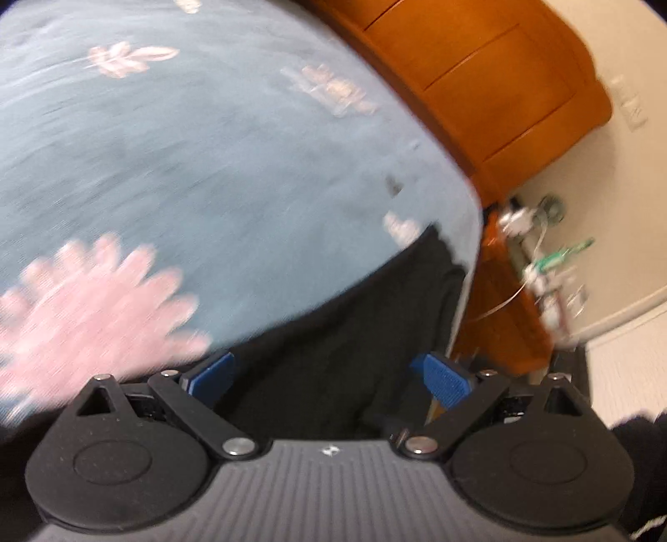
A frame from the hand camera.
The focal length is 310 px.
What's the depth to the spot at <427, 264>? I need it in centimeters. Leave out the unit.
38.0
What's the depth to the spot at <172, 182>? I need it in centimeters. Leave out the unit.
19.2
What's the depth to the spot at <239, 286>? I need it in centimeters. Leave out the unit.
19.7
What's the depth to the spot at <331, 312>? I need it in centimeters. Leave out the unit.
23.8
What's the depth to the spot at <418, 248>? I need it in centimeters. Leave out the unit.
38.1
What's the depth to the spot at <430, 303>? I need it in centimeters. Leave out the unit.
34.7
